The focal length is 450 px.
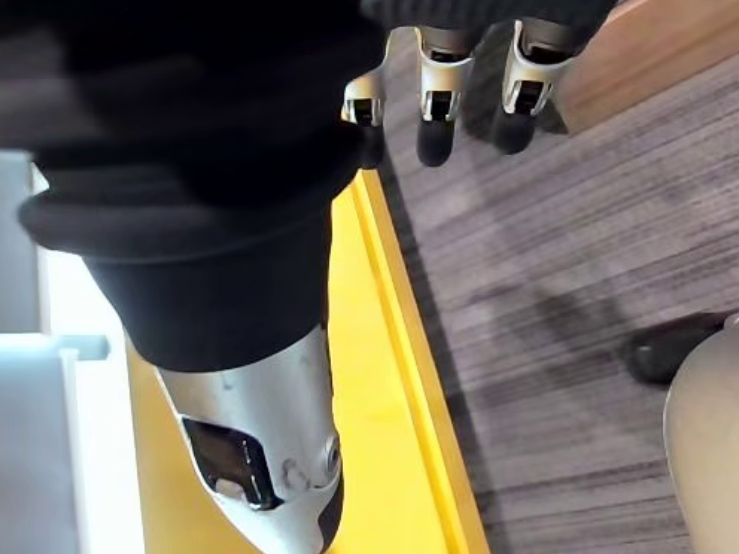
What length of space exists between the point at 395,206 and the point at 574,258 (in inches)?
11.30

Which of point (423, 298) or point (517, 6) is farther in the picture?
point (423, 298)

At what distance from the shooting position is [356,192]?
525mm

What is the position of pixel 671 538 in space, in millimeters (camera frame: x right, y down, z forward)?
(338, 292, 513)

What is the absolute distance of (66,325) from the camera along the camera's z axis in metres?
0.95

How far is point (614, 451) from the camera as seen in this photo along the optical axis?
1.803 feet

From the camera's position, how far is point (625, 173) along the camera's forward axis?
0.58m

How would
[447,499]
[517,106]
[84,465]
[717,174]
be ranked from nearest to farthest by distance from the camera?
[517,106] → [447,499] → [717,174] → [84,465]

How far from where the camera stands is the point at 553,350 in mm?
597

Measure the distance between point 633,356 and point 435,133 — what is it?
49.9 cm

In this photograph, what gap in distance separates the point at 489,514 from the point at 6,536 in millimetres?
791

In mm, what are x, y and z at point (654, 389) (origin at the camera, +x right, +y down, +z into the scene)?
(337, 132, 539)

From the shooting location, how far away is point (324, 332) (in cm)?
7.4

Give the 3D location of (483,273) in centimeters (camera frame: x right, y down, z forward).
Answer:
(16.7, -0.6, 65.8)

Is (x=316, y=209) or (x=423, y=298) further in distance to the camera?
(x=423, y=298)

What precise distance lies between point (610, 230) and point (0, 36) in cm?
64.6

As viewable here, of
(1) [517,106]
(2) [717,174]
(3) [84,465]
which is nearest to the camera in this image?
(1) [517,106]

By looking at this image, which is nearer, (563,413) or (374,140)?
(374,140)

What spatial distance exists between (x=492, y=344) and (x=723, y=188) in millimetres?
334

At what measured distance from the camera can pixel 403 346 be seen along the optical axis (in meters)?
0.48

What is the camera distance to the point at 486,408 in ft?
2.06

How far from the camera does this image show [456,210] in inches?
27.25

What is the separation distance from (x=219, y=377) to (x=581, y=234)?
62.0 cm
